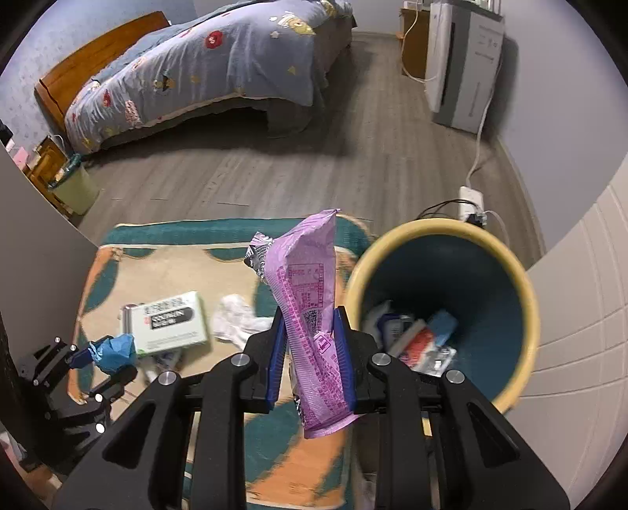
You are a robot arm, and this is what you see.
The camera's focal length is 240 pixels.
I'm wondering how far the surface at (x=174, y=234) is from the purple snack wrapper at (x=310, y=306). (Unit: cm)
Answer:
32.6
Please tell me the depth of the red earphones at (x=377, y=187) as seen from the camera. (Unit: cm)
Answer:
not in view
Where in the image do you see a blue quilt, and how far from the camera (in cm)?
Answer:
(x=204, y=67), 60.1 centimetres
